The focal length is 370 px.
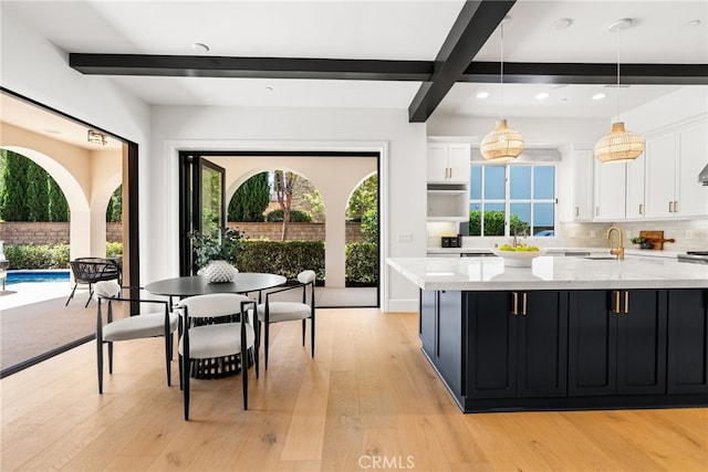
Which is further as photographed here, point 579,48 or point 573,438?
point 579,48

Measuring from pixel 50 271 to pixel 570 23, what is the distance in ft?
32.4

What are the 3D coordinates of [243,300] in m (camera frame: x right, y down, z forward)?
(-0.69, 0.40, 2.30)

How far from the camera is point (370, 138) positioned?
15.8ft

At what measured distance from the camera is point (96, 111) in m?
3.67

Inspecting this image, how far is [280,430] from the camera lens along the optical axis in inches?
81.5

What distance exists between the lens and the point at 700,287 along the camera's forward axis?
2.16 metres

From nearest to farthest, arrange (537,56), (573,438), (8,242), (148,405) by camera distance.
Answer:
1. (573,438)
2. (148,405)
3. (537,56)
4. (8,242)

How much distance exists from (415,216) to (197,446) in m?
3.67

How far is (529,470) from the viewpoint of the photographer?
1.73 metres

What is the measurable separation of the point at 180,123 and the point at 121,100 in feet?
2.45

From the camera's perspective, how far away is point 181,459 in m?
1.80

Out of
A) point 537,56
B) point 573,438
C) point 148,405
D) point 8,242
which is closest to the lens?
point 573,438

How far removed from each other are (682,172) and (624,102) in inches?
44.5

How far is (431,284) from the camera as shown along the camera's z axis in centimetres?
200

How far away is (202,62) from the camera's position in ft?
11.0

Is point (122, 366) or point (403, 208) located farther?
point (403, 208)

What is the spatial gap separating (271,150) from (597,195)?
4.72 m

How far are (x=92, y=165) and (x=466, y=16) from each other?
23.4 ft

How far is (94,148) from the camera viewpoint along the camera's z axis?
675cm

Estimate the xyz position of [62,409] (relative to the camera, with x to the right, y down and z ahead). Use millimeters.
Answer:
(-1823, 1086, 2295)

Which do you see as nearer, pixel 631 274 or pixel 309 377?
pixel 631 274

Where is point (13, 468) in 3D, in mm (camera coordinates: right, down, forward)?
(-1620, 1106, 1747)
